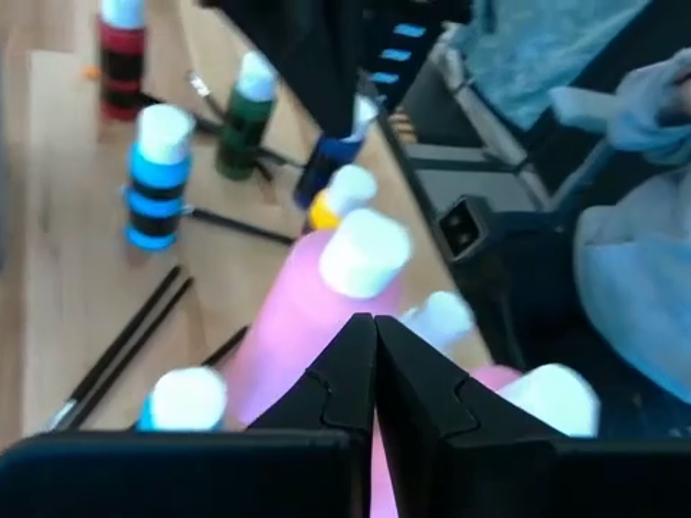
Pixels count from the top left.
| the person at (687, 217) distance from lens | 657 millimeters |
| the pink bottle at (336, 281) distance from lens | 170 millimeters |
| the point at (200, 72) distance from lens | 439 millimeters |
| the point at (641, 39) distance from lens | 1762 millimeters |
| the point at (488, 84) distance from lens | 2234 millimeters |
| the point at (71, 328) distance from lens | 266 millimeters |
